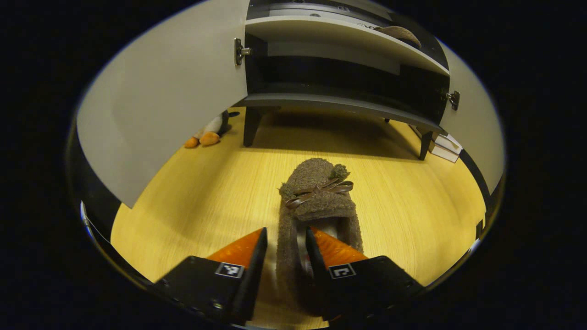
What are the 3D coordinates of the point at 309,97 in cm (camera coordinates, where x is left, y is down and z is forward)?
(-2.7, -13.6, 22.6)

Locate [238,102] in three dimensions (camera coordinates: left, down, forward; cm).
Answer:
(9.5, -12.6, 21.5)

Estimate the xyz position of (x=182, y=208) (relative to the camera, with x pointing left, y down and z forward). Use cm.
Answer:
(19.0, 7.9, 18.8)

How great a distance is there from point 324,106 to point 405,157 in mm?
274

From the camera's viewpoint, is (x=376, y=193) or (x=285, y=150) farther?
(x=285, y=150)

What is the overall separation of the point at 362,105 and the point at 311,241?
0.247m

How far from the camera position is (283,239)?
0.130 meters

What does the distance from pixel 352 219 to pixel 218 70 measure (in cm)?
26.1

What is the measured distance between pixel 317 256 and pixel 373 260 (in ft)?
0.136

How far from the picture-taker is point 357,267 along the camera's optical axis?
2.42 inches

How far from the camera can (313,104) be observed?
0.711 ft

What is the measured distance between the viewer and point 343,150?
0.319m

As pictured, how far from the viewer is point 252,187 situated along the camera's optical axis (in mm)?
235

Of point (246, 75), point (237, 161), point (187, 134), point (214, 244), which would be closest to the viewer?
point (187, 134)

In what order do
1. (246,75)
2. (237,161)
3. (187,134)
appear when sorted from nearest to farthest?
(187,134), (246,75), (237,161)

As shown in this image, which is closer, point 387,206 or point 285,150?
point 387,206

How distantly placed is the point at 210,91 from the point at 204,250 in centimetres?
23.1

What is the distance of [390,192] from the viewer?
228 mm

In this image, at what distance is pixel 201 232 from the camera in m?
0.163

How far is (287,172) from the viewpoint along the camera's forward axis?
26.3 centimetres

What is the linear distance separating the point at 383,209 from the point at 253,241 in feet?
0.674

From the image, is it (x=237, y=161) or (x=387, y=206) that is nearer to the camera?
(x=387, y=206)

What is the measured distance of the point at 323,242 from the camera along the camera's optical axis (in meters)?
0.111
